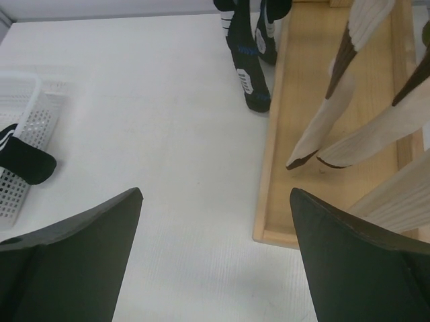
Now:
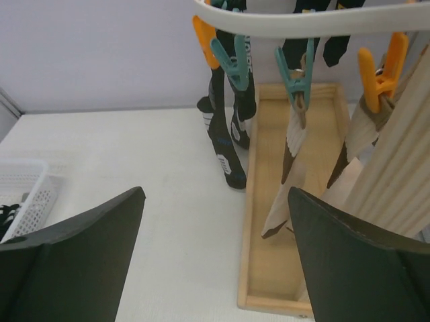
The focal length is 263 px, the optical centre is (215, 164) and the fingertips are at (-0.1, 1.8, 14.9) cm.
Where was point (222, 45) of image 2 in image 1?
out of view
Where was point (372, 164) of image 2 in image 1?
out of view
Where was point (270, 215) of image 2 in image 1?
[301, 141]
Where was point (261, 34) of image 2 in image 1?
out of view
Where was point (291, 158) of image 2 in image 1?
[351, 54]
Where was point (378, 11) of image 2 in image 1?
out of view
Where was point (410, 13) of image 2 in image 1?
out of view
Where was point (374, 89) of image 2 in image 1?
out of view
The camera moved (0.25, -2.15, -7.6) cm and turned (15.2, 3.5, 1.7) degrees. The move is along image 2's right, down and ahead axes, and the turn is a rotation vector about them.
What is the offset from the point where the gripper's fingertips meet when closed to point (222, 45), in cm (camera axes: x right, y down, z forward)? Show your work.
Same point in image 1: out of view, so can't triangulate
Depth ≈ 31.5 cm
Right of the camera ≈ 0.8 cm
Down from the camera ≈ -14.4 cm
Offset = (right, down, depth) - fingertips = (0.8, -14.4, 31.5) - (-0.1, 1.8, 14.9) = (0.9, -16.2, 16.6) cm
Between the fingers? no
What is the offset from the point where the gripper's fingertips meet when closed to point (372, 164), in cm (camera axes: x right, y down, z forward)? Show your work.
Same point in image 1: out of view, so can't triangulate
Depth ≈ 15.6 cm
Right of the camera = (x - centre x) × depth / focal length = (372 - 215) × 15.6 / 263 = 9.3 cm
Down from the camera = (y - centre y) × depth / focal length = (164 - 164) × 15.6 / 263 = 0.0 cm
Offset = (right, down, depth) - fingertips = (9.3, 0.0, 15.6) - (-0.1, 1.8, 14.9) = (9.4, -1.8, 0.7) cm
Between the fingers? no
